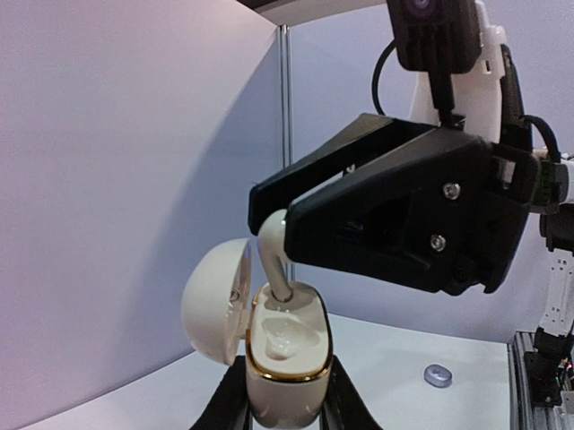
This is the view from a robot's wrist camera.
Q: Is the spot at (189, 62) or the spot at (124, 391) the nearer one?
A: spot at (124, 391)
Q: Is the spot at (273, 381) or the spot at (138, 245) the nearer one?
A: spot at (273, 381)
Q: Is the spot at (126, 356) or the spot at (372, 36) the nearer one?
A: spot at (126, 356)
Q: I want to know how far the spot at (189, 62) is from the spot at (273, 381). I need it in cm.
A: 72.3
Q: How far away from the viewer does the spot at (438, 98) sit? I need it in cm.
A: 11.4
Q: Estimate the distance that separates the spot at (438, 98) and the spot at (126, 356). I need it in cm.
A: 67.5
